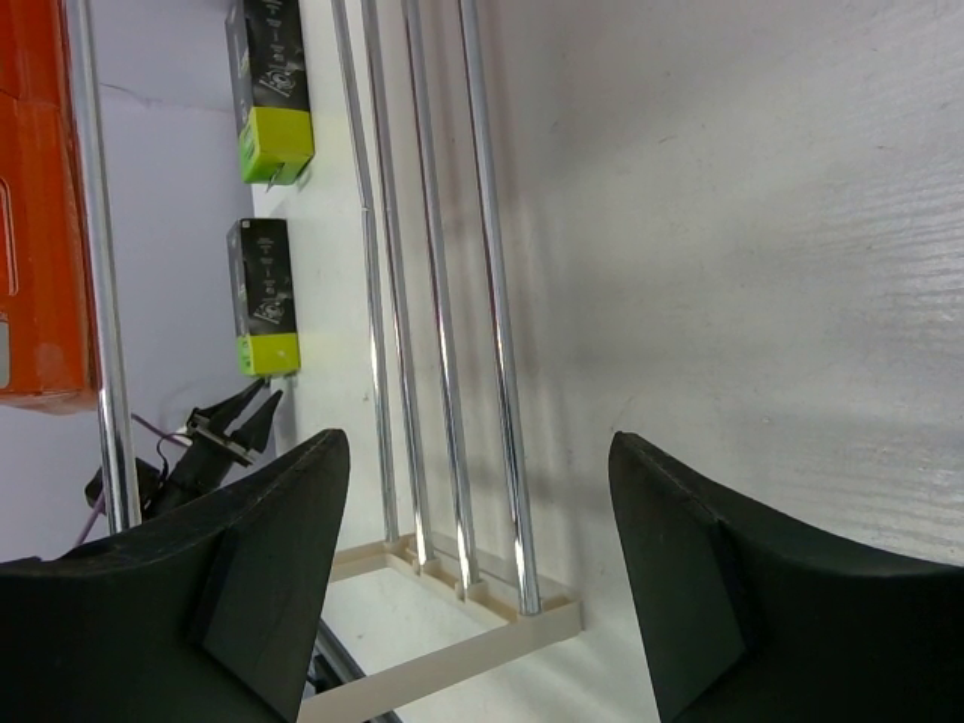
The way the black-and-lime box located at (259, 255) must go, vertically in the frame, to land at the shelf bar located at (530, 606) is down.
toward the black-and-lime box located at (259, 255), the camera-relative depth direction for the shelf bar: farther
the depth move for the shelf bar to reach the orange box located at (48, 369), relative to the camera, is closer
Which way the orange box located at (48, 369) moves to reach the shelf bar, left or right in the image: right.
